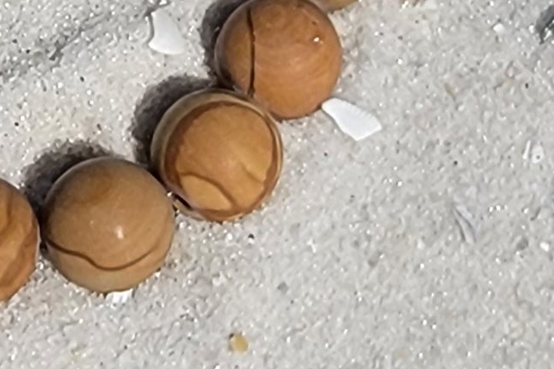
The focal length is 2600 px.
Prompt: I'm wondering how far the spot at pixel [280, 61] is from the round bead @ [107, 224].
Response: about 2.3 centimeters

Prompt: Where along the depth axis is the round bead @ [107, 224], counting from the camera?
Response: about 23.6 centimeters

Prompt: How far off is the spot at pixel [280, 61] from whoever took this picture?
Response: about 24.1 centimeters

